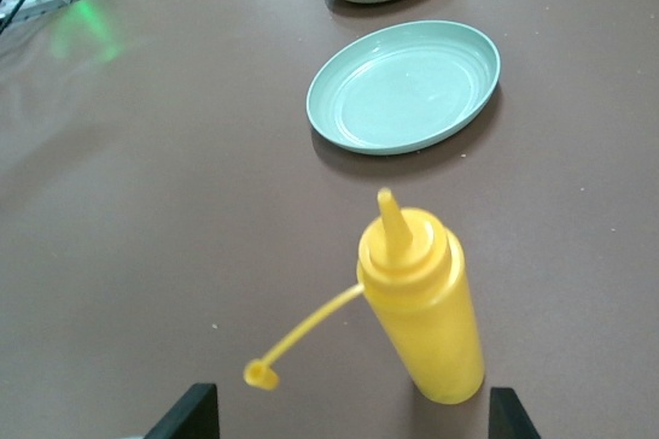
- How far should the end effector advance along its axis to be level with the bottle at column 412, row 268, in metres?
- ~0.023 m
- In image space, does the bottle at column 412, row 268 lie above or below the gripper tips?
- Above
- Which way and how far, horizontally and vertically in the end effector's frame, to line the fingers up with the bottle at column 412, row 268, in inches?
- Right 0.8 in, up 1.6 in
